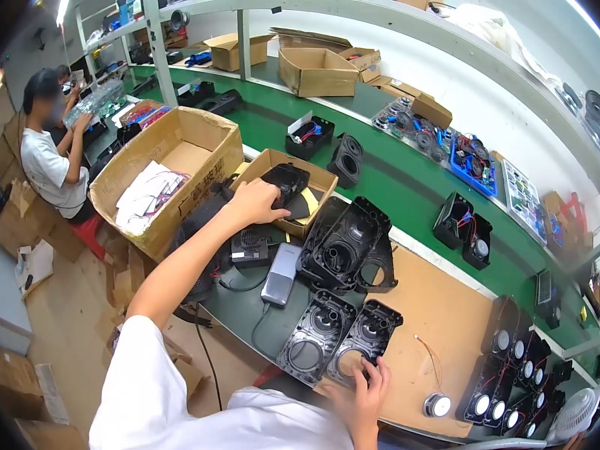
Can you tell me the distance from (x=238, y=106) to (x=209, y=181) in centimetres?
46.6

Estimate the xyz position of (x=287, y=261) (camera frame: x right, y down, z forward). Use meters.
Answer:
(-0.025, 0.073, 0.460)

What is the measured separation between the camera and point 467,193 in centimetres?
68.3

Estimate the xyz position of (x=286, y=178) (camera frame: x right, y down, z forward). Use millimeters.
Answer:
(-34, -121, 590)

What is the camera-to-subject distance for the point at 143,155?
58.5 centimetres

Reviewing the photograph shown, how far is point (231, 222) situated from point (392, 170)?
1.678 ft

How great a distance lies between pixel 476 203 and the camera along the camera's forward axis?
664mm

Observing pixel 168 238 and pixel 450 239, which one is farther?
pixel 450 239

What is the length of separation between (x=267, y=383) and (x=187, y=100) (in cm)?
119.7

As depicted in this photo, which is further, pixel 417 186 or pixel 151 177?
pixel 417 186

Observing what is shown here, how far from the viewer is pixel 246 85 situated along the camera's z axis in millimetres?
1069

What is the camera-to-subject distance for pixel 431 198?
0.62 meters

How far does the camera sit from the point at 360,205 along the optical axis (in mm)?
457

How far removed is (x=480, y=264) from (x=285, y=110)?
101.6cm

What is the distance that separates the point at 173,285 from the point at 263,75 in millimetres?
1384

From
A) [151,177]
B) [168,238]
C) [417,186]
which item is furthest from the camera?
[417,186]

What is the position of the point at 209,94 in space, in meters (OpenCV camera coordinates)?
(-0.445, -0.630, 0.923)

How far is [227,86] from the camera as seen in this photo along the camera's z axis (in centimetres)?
114.3

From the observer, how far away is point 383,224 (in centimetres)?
46.4

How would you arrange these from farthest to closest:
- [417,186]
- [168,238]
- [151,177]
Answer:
[417,186]
[151,177]
[168,238]

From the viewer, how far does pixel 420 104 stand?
80.6 centimetres

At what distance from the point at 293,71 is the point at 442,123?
0.71m
